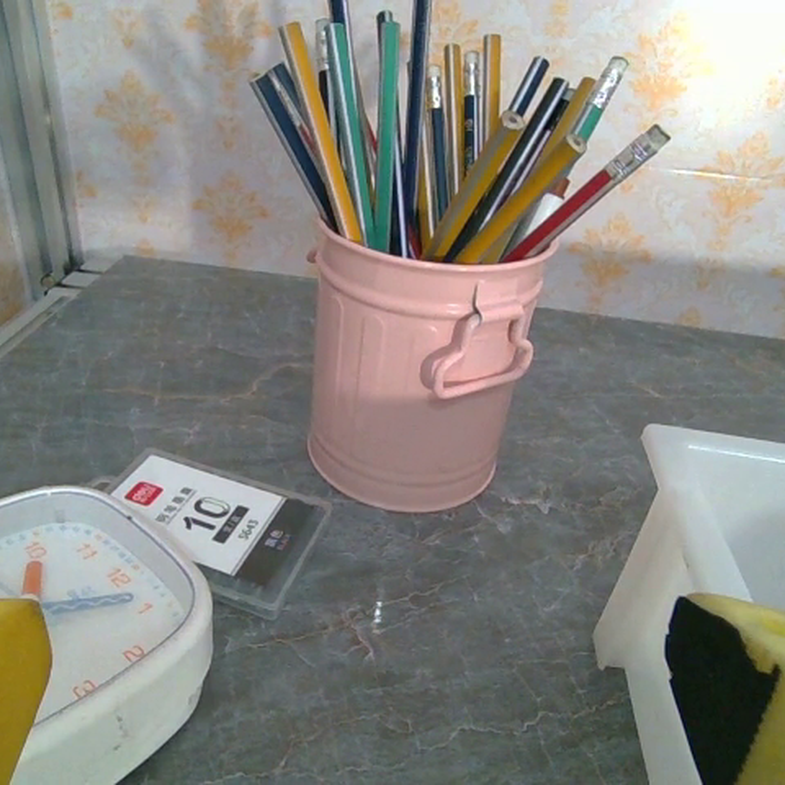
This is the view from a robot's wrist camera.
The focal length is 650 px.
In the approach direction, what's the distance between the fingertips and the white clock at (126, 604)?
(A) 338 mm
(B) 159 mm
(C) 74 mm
C

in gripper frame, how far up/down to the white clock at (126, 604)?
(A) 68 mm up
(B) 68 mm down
B

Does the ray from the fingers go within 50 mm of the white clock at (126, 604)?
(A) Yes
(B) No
B

